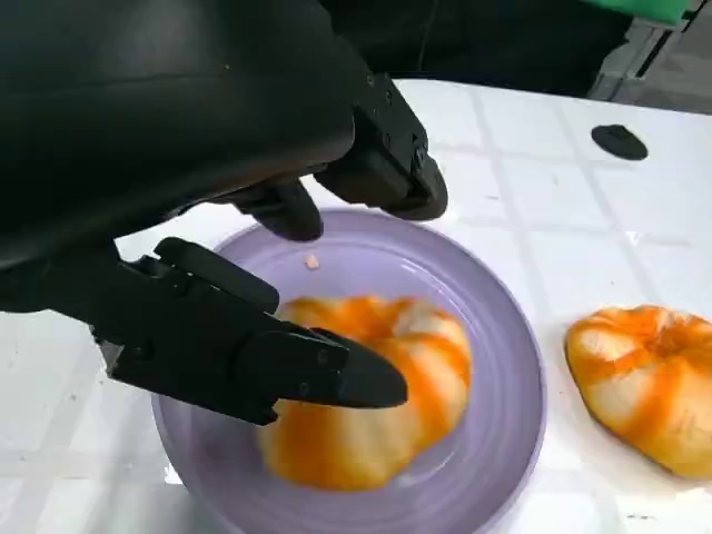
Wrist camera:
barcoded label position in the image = not in this picture
